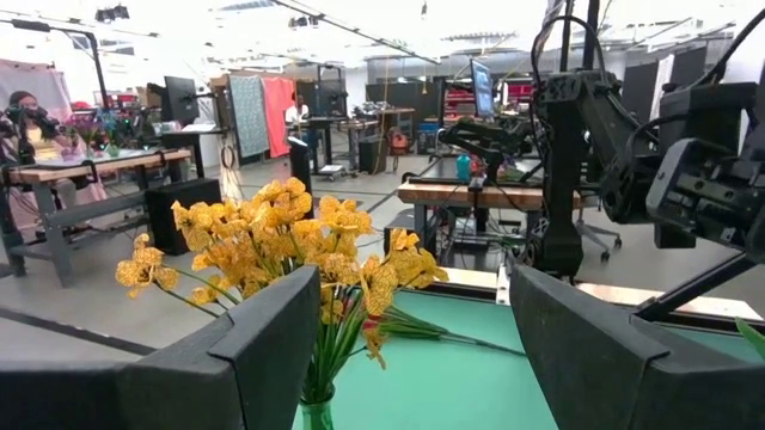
if the hand moves 30 centimeters straight ahead, does it still fall short of the green vase at pixel [317, 411] -> No
Where is the green vase at pixel [317, 411] left-right relative to the gripper fingers, and how far? -> Left: 7.1 centimeters
